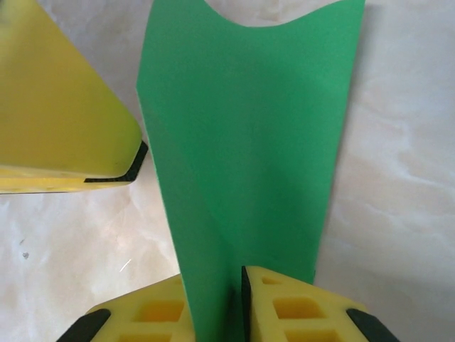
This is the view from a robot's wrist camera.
Q1. Say how far the tool tip is from the paper seen at column 242, row 142.
A1. ~2.0 inches.

